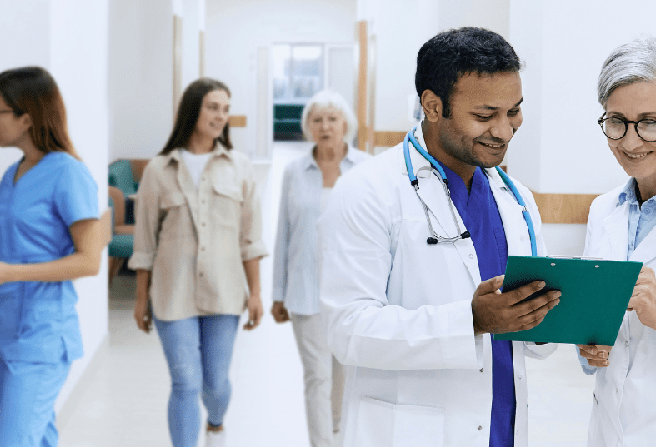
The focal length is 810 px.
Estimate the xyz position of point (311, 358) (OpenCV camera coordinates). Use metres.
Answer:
(-0.07, 0.54, 3.28)

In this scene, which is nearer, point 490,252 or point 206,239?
point 490,252

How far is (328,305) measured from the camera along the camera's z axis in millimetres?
1548

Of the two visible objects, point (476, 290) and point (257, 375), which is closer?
point (476, 290)

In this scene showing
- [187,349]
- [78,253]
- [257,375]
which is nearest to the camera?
[78,253]

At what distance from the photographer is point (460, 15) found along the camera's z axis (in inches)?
298

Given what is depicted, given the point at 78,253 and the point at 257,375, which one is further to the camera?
the point at 257,375

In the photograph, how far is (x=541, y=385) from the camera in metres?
4.71

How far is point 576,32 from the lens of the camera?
5.00 m

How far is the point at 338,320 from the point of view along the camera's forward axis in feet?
4.98

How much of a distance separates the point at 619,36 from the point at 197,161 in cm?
307

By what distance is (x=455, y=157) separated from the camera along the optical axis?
1591 mm

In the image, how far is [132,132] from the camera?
8.44 meters

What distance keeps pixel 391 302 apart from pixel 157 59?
7242 millimetres

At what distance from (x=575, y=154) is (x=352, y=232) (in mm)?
3893

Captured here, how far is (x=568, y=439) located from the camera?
396cm

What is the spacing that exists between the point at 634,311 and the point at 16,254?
5.69ft

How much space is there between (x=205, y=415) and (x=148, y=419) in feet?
1.05

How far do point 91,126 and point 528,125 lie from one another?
2.75 m

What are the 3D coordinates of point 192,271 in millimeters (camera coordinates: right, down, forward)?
(-521, 185, 3091)

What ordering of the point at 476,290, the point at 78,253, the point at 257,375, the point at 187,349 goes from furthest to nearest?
1. the point at 257,375
2. the point at 187,349
3. the point at 78,253
4. the point at 476,290

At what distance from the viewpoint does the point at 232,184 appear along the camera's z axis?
3193 millimetres

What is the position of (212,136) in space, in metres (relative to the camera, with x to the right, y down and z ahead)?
(-0.46, -0.35, 3.22)
